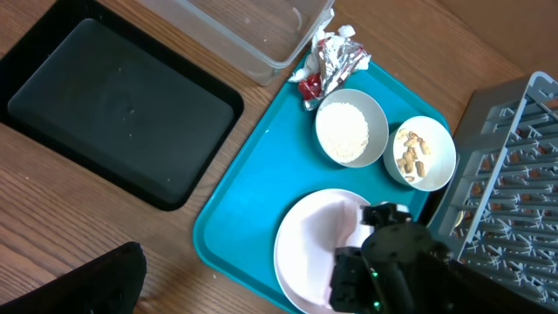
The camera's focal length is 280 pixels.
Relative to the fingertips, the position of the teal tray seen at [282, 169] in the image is higher.
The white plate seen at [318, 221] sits 346 mm from the gripper's fingertips.
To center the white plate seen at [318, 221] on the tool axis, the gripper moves 59 mm right and 203 mm down.
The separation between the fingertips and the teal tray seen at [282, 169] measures 339 mm.
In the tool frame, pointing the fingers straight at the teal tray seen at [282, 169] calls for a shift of 3 mm right and 135 mm down.
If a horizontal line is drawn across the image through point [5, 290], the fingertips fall above it.
